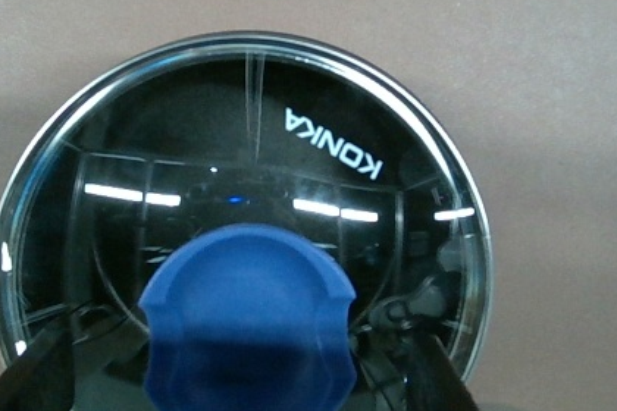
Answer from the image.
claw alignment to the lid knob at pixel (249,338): 0.003 metres right, 0.015 metres up.
